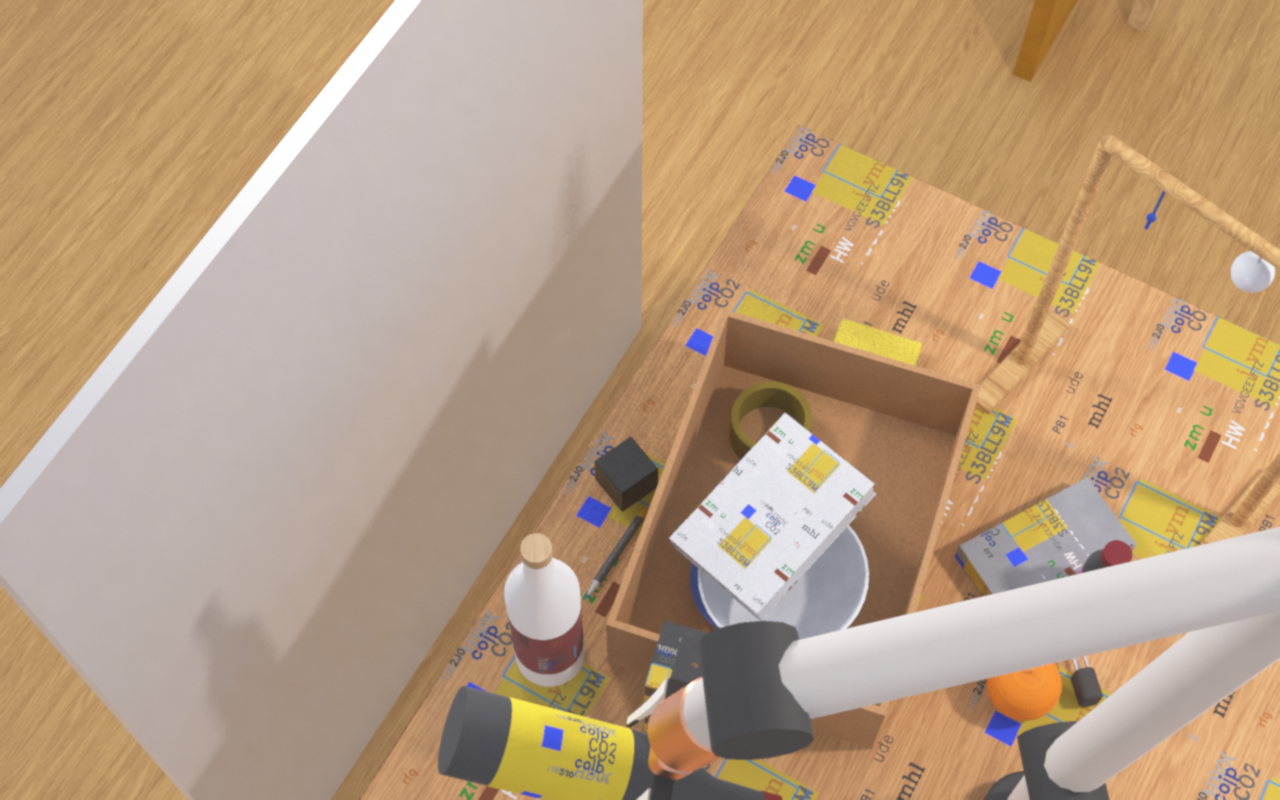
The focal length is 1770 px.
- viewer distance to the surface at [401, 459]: 7.3 feet
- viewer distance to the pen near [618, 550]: 6.5 feet
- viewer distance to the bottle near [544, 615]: 5.8 feet
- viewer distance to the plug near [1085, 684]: 6.2 feet
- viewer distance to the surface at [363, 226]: 5.9 feet
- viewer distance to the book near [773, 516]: 6.2 feet
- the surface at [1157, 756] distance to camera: 6.2 feet
